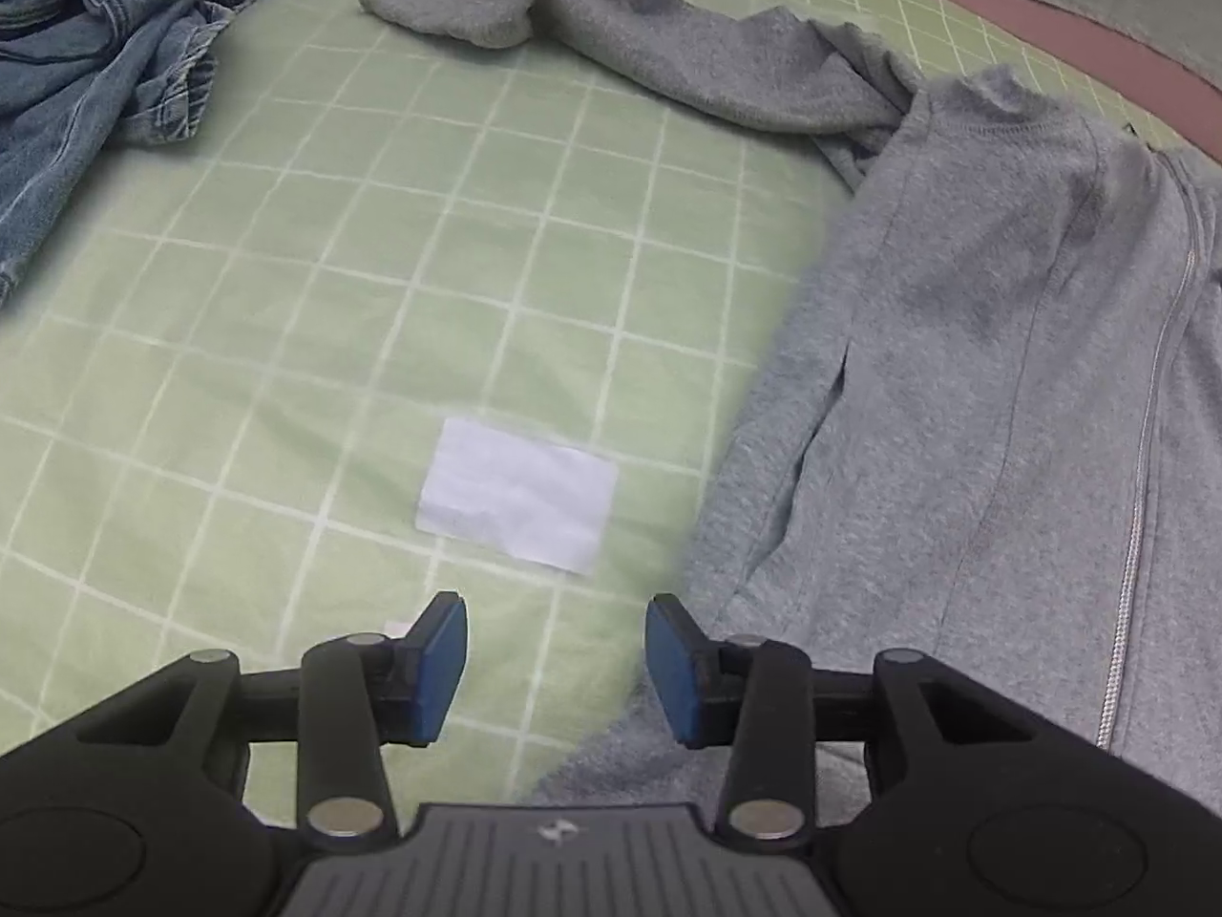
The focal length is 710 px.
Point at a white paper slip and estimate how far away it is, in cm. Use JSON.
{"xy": [517, 493], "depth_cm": 22.5}
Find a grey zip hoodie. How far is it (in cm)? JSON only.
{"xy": [1006, 337], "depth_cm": 24.7}
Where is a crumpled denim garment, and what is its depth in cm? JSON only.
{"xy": [24, 60], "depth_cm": 28.4}
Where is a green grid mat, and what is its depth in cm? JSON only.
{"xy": [383, 281], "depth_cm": 25.6}
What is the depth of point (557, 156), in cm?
29.2
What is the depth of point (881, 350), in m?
0.231
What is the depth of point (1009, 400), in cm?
23.2
